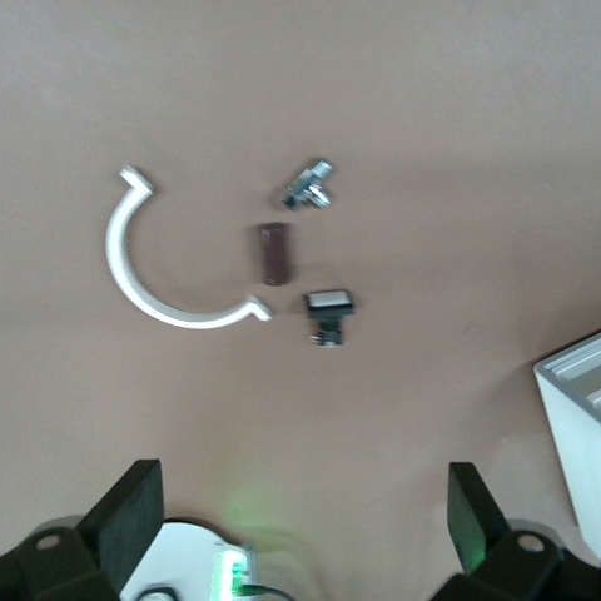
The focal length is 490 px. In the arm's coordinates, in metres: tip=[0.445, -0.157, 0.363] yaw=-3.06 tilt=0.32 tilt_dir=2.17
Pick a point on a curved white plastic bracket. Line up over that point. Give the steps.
Curved white plastic bracket: pixel (122, 269)
Spot straight below the gripper: (268, 247)
Offset right in the picture ≈ -0.145 m
Offset up in the picture ≈ -0.015 m
Picture right, in the arm's axes = (cos(yaw), sin(yaw)) = (cos(-3.06), sin(-3.06)) = (-0.997, -0.082)
Picture up, in the arm's axes = (-sin(yaw), cos(yaw)) = (0.082, -0.997)
Move = offset right × picture right + offset up × picture up = -0.145 × (-0.997, -0.082) + (-0.015) × (0.082, -0.997) = (0.143, 0.027) m
New position = tip + move = (0.445, -0.157) + (0.143, 0.027) = (0.588, -0.130) m
Distance to move = √(0.143² + 0.027²) = 0.146 m
Lined up already (within 0.02 m)? 0.146 ≥ 0.02, so no
